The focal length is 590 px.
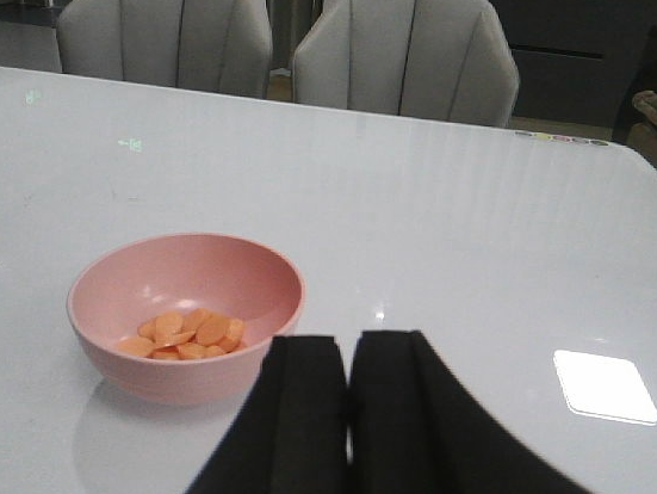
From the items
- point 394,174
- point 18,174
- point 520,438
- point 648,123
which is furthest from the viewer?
point 648,123

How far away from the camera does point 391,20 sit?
1.28 m

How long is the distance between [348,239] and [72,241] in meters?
0.24

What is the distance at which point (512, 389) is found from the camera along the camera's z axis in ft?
1.28

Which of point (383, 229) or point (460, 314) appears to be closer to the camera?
point (460, 314)

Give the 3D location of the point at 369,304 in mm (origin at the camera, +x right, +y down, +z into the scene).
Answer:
(31, 45, 457)

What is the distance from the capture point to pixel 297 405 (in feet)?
0.29

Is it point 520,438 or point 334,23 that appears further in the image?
point 334,23

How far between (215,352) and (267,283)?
65 millimetres

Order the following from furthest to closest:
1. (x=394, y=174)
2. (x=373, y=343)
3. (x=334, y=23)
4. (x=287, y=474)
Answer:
(x=334, y=23), (x=394, y=174), (x=373, y=343), (x=287, y=474)

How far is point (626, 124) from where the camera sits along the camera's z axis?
166.9 centimetres

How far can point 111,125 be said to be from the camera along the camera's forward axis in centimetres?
75.1

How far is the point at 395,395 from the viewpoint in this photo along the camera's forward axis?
0.301ft

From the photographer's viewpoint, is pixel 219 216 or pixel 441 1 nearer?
pixel 219 216

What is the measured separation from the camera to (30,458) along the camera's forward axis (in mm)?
310

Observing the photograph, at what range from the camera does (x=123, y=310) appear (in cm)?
38.0

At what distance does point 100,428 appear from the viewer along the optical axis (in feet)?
1.09

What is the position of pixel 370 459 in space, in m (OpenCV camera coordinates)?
(0.006, 0.028, 0.080)

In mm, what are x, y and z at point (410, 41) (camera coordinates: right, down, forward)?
(184, -460, 1295)

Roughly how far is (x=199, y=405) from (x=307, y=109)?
624mm

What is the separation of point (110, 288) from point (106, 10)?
1.14 m

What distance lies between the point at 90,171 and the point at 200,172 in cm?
11.4

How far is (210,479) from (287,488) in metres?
0.01
